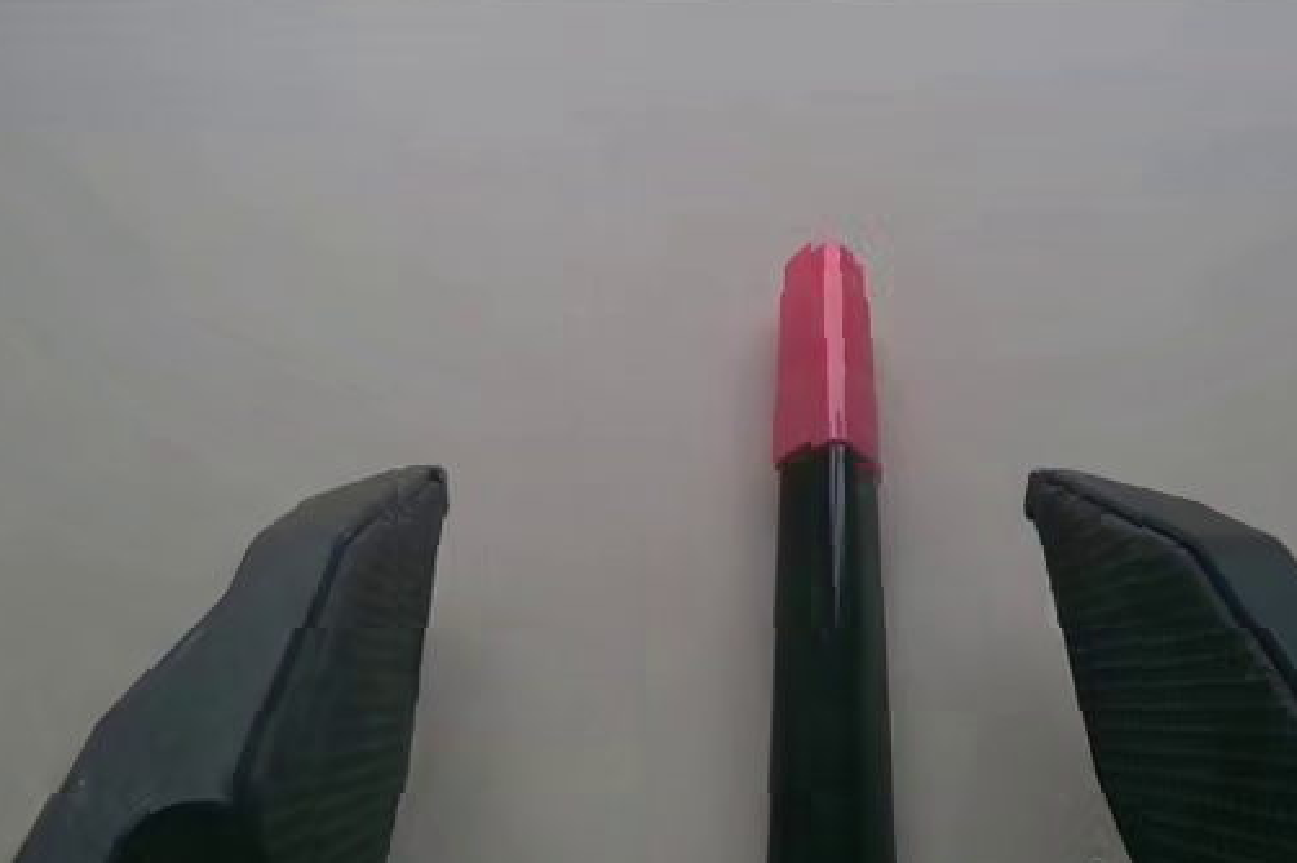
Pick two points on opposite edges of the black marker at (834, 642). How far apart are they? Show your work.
Actual size: about 1.1 cm
Edges: (773, 642), (884, 642)
Apparent size = 884 - 773 = 111 px
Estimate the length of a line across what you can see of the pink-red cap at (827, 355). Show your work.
Actual size: about 1.1 cm
Edges: (778, 355), (871, 355)
Apparent size = 871 - 778 = 93 px
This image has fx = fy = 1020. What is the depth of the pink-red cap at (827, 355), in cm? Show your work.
Depth = focal length * actual size / apparent size = 1020 * 1.1 / 93 = 12.1 cm
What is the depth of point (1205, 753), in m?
0.070
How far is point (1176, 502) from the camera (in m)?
0.085
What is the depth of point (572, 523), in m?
0.118
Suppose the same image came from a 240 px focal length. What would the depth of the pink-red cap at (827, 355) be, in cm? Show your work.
Depth = focal length * actual size / apparent size = 240 * 1.1 / 93 = 2.8 cm
